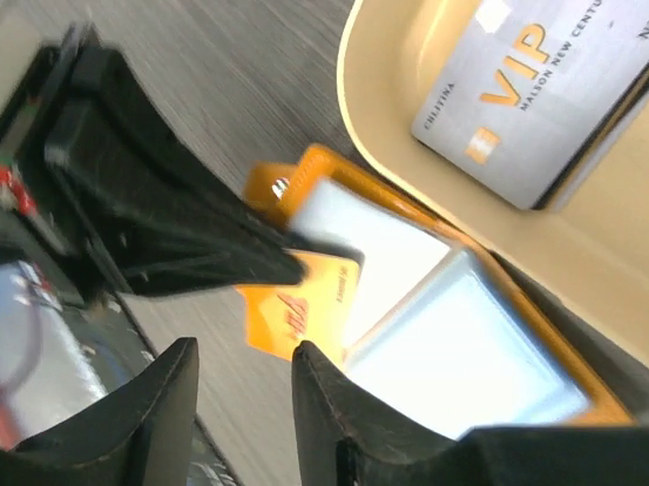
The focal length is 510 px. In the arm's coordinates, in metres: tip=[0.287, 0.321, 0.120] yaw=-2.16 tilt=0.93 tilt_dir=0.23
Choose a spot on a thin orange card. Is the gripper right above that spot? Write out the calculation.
Thin orange card: at (297, 314)
Going straight down, the gripper lands at: (402, 283)
Offset right in the picture ~ -0.053 m
Offset up in the picture ~ -0.026 m
Picture right, in the arm's axes = (cos(yaw), sin(yaw)) = (cos(-2.16), sin(-2.16)) = (-0.556, -0.831)
Picture up, in the arm's axes = (-sin(yaw), cos(yaw)) = (0.831, -0.556)
Move = offset right * picture right + offset up * picture up = -0.053 * (-0.556, -0.831) + (-0.026) * (0.831, -0.556) = (0.008, 0.058) m
Goal = tip + move = (0.287, 0.321) + (0.008, 0.058) = (0.295, 0.379) m
Length of the move = sqrt(0.008**2 + 0.058**2) = 0.059 m
Lined up (within 0.02 m)? 0.059 >= 0.02, so no
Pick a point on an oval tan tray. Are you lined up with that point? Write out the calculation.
Oval tan tray: at (643, 252)
Going straight down, the gripper lands at: (402, 283)
Offset right in the picture ~ 0.079 m
Offset up in the picture ~ 0.025 m
Picture right, in the arm's axes = (cos(yaw), sin(yaw)) = (cos(-2.16), sin(-2.16)) = (-0.556, -0.831)
Picture up, in the arm's axes = (-sin(yaw), cos(yaw)) = (0.831, -0.556)
Move = offset right * picture right + offset up * picture up = 0.079 * (-0.556, -0.831) + 0.025 * (0.831, -0.556) = (-0.023, -0.080) m
Goal = tip + move = (0.287, 0.321) + (-0.023, -0.080) = (0.264, 0.241) m
Length of the move = sqrt((-0.023)**2 + (-0.080)**2) = 0.083 m
Lined up (within 0.02 m)? 0.083 >= 0.02, so no
